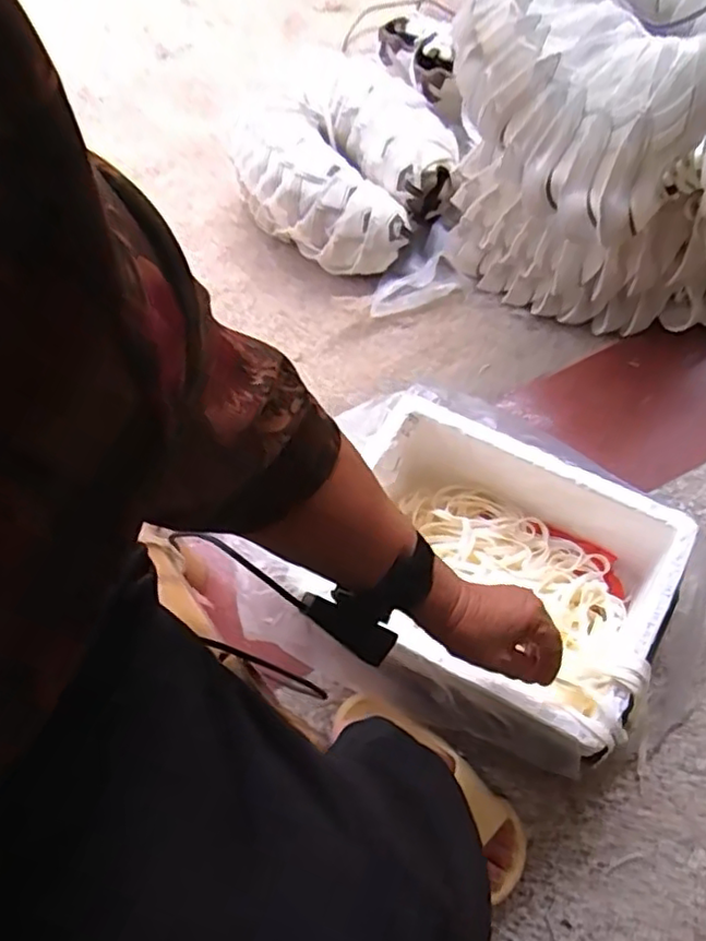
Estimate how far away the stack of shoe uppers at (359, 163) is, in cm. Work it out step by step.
Edges: (255, 96), (425, 232)
Physical size ~ 36.5 cm
Size in pixels = sqrt((425 - 255)**2 + (232 - 96)**2) = 218 px
Focal length ~ 660 px
Depth = focal length * physical size / size in pixels = 660 * 36.5 / 218 = 110.5 cm
